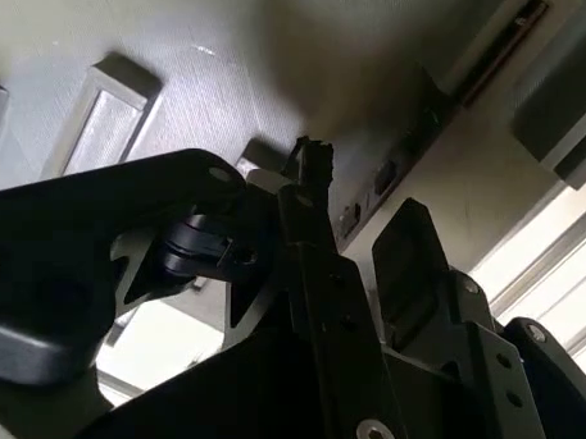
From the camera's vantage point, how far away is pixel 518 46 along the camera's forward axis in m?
0.116

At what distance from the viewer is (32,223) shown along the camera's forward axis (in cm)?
7.8

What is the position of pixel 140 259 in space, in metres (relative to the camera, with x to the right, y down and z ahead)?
(-0.027, 0.007, 0.093)

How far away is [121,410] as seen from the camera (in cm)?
6.4

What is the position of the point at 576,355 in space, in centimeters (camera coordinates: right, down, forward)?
(11.7, 5.6, 19.9)

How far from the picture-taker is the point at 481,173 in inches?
6.09

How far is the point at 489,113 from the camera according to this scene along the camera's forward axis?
5.73 inches

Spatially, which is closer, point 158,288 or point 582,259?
point 158,288

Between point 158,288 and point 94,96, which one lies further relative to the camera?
point 94,96

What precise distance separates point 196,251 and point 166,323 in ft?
0.382

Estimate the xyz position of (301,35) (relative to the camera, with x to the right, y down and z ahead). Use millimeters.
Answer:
(3, -51, 141)

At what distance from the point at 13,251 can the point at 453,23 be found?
0.119 meters

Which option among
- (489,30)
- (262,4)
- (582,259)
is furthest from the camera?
(582,259)

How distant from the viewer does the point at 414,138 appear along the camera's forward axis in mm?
143

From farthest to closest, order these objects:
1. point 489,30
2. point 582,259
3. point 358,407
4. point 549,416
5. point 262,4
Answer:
point 582,259 → point 262,4 → point 489,30 → point 549,416 → point 358,407

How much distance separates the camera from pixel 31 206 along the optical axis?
0.081 meters

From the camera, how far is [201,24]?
0.142 m

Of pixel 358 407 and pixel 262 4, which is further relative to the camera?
pixel 262 4

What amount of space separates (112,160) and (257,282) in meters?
0.078

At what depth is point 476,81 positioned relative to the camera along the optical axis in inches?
4.79
